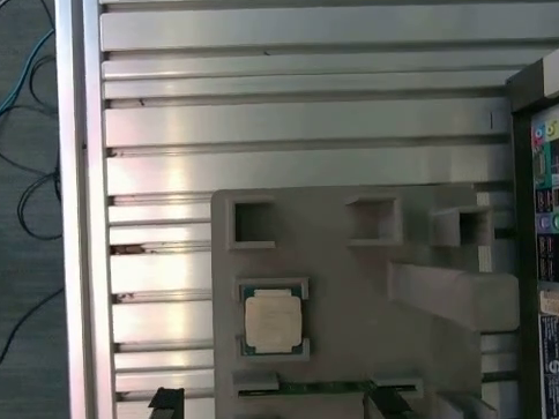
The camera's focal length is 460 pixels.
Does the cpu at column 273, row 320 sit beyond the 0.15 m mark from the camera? yes
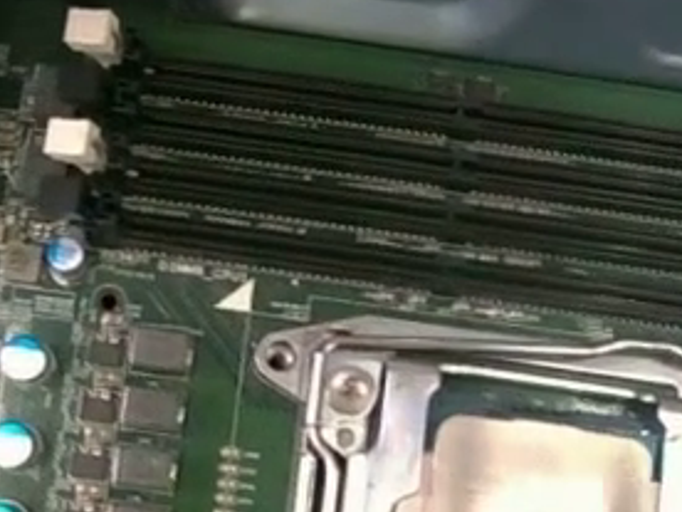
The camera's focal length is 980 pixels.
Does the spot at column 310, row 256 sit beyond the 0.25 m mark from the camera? no
